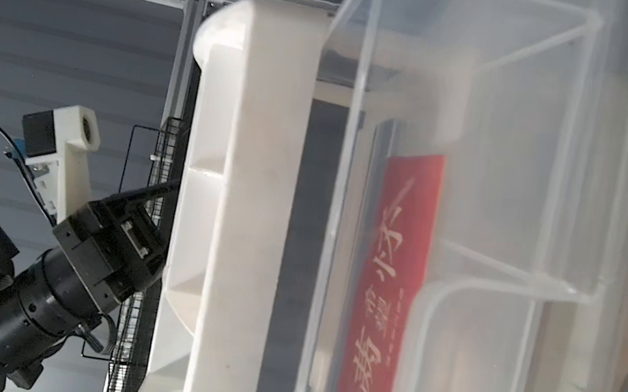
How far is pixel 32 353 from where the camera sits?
31.5 cm

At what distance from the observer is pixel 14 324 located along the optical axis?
299 mm

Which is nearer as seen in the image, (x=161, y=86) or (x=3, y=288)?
(x=3, y=288)

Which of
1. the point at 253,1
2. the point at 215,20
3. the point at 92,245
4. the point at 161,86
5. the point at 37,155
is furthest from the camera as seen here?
the point at 161,86

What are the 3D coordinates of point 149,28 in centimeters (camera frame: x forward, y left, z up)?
(74.3, 28.2, 26.5)

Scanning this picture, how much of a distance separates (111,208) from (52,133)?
70mm

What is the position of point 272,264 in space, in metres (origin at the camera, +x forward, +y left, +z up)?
(0.183, 0.018, -0.025)

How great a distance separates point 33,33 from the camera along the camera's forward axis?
713 mm

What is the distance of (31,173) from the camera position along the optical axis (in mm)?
323

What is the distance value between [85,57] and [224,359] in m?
0.701

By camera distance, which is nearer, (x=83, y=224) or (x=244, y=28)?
(x=244, y=28)

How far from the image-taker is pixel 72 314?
0.305 meters

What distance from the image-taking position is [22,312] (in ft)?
0.979

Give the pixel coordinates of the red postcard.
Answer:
(392,307)

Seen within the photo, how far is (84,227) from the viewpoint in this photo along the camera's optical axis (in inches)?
11.41

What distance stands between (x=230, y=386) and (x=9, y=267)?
0.727ft

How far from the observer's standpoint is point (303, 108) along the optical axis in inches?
7.11

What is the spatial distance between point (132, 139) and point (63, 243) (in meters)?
0.481
